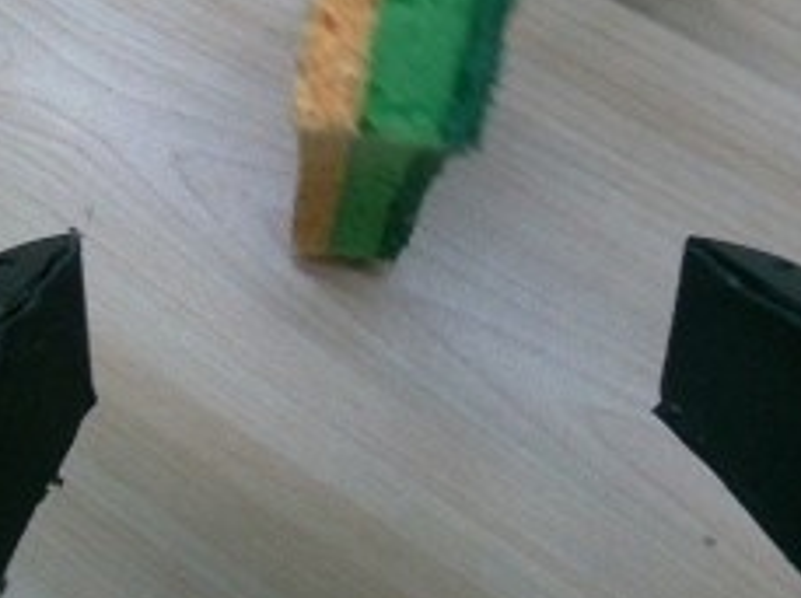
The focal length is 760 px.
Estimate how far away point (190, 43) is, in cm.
20.7
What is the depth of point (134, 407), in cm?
18.3
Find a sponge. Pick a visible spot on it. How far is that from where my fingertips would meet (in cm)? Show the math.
Where the fingertips would meet: at (370, 271), depth ≈ 11.2 cm
Sponge: at (410, 19), depth ≈ 10.0 cm
Forward = object depth − fingertip depth = 10.0 − 11.2 = -1.2 cm
Right of the fingertips ≈ 0.4 cm
Down from the fingertips ≈ -3.4 cm
Total distance = √(forward² + right² + down²) = √((-1.2)² + 0.4² + (-3.4)²) = 3.6 cm
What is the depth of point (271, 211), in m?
0.20
